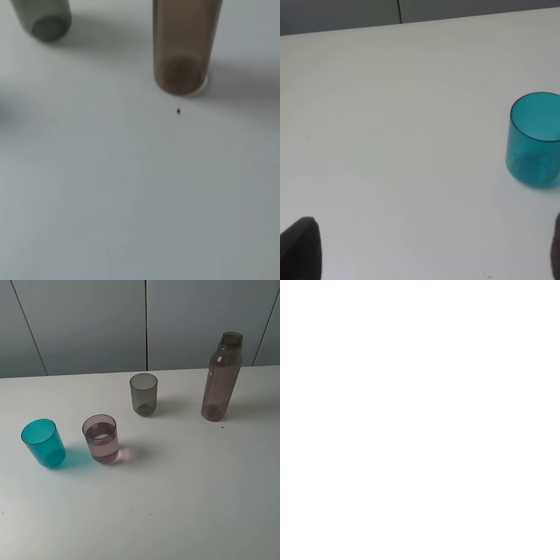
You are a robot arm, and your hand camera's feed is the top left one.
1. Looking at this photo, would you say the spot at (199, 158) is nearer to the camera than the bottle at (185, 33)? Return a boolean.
false
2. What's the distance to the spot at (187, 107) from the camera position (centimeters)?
approx. 48.5cm
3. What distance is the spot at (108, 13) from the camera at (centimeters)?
approx. 54.9cm
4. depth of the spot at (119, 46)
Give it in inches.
approx. 20.6in
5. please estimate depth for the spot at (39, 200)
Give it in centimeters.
approx. 43.2cm
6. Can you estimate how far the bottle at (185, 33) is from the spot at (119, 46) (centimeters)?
approx. 14.6cm
